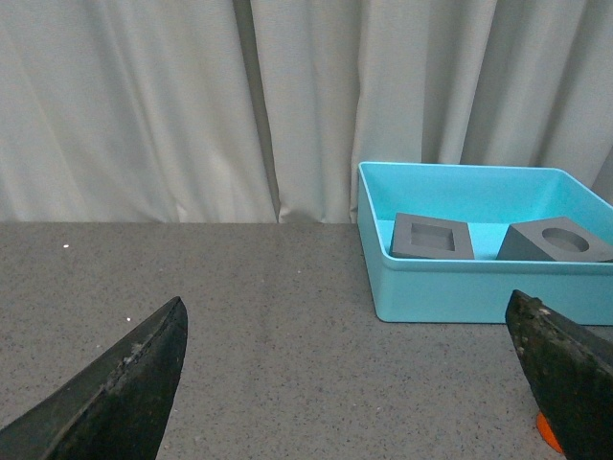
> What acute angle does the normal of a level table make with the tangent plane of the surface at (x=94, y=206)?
4 degrees.
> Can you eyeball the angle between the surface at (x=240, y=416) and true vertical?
90 degrees.
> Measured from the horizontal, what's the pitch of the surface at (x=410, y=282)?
84 degrees.
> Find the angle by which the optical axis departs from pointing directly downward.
57 degrees.
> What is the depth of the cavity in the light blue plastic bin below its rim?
101 mm.
